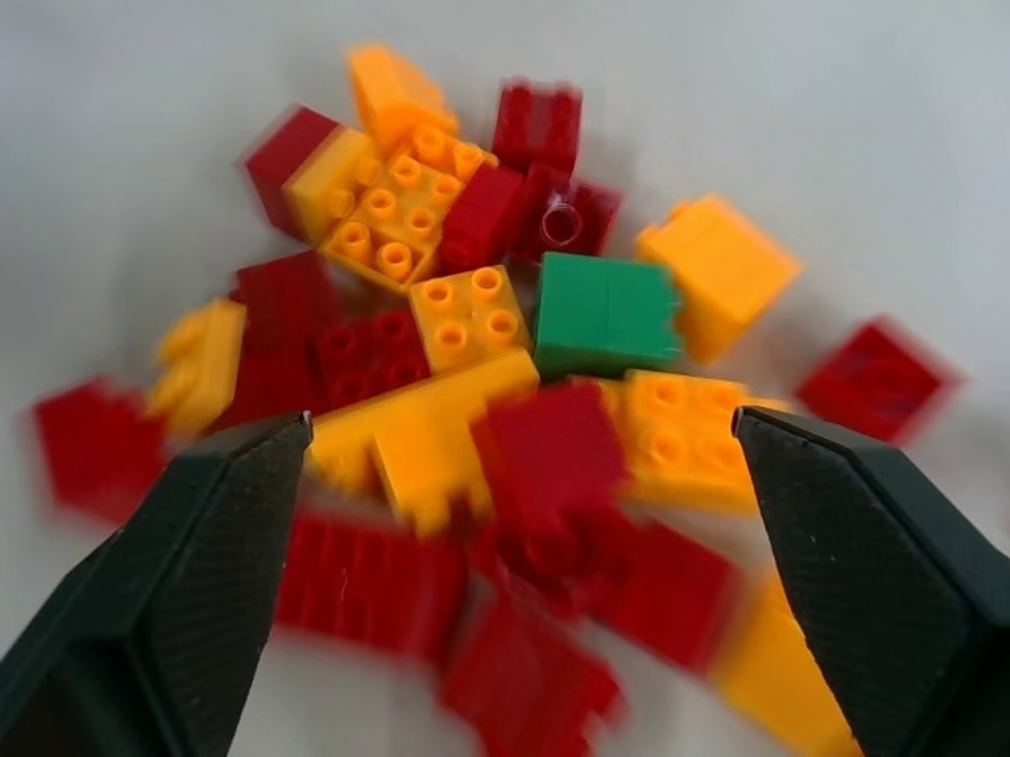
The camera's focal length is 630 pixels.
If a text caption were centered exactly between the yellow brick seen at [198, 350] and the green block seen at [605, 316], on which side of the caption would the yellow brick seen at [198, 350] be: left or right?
left
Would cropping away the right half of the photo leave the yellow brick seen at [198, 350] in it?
yes
